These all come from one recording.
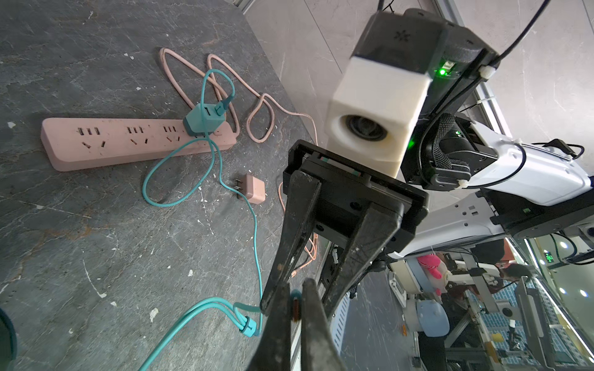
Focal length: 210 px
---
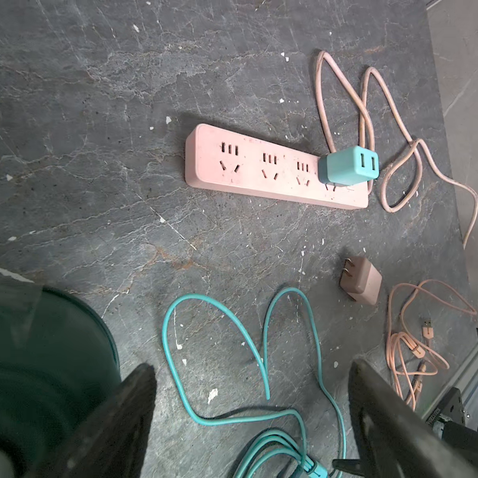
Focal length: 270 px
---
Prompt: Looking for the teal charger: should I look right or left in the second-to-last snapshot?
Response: left

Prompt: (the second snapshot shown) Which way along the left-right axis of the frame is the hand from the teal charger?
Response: left

